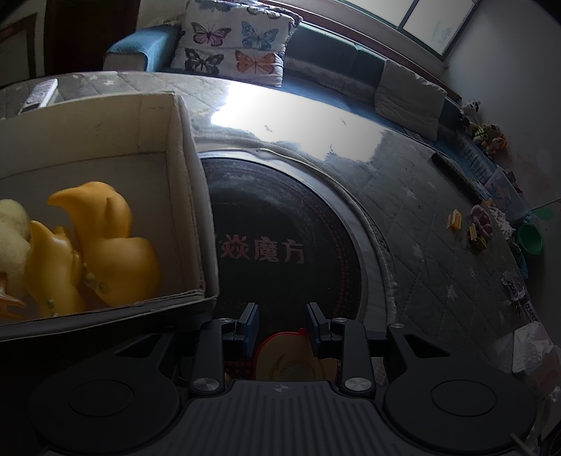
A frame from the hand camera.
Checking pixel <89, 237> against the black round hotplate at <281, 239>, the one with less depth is pixel <89, 237>.
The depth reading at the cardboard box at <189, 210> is 0.133 m.
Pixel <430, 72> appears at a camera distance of 1.968 m.
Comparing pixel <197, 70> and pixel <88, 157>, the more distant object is pixel <197, 70>.
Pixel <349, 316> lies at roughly 0.211 m from the camera.
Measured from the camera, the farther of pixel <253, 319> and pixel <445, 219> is pixel <445, 219>.
